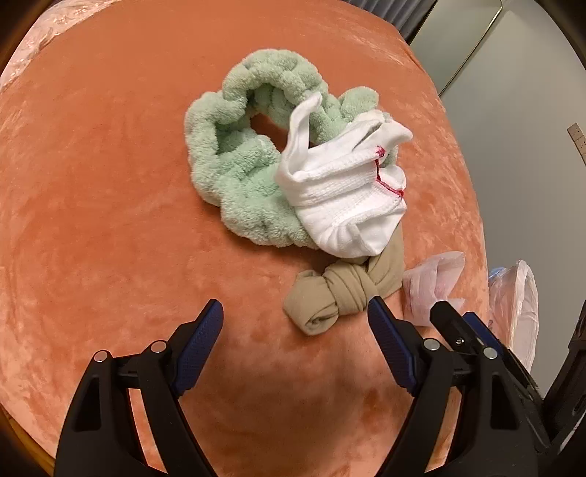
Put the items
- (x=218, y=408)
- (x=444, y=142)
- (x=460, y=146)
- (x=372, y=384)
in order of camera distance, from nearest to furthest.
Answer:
(x=218, y=408) → (x=372, y=384) → (x=444, y=142) → (x=460, y=146)

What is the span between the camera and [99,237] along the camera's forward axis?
0.126 metres

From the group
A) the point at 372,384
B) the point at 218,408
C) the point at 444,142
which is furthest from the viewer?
the point at 444,142

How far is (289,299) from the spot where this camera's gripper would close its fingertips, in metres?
0.013

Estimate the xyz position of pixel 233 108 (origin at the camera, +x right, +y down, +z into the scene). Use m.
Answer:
(-0.044, -0.095, 0.142)

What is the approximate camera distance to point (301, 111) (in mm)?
117

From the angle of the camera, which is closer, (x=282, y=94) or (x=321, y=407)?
(x=321, y=407)

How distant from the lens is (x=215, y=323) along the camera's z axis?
0.105m

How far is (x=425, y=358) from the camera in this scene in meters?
0.068

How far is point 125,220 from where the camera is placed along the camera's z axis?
0.137 metres

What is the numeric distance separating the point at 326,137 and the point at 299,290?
0.116m

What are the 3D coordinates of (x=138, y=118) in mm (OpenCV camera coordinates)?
(-159, -123, 166)

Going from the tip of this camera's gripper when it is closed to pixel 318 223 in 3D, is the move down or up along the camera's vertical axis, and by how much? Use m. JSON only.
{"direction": "up", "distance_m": 0.044}

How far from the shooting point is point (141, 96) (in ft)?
0.574

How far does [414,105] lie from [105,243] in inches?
18.64

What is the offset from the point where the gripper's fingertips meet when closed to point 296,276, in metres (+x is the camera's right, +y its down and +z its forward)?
(0.002, -0.007, 0.032)

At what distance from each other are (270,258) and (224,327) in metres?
0.059

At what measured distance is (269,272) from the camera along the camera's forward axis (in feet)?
0.519

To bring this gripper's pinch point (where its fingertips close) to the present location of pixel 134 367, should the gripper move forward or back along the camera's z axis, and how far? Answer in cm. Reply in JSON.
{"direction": "back", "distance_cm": 6.8}

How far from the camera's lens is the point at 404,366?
0.070 meters

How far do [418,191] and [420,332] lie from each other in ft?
0.512

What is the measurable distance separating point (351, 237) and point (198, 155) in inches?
4.22

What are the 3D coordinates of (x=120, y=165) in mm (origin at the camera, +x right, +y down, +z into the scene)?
(-153, -64, 147)

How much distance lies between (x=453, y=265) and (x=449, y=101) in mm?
1935

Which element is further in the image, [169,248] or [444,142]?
[444,142]

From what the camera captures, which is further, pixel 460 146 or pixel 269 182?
pixel 460 146

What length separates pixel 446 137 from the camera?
0.316 metres
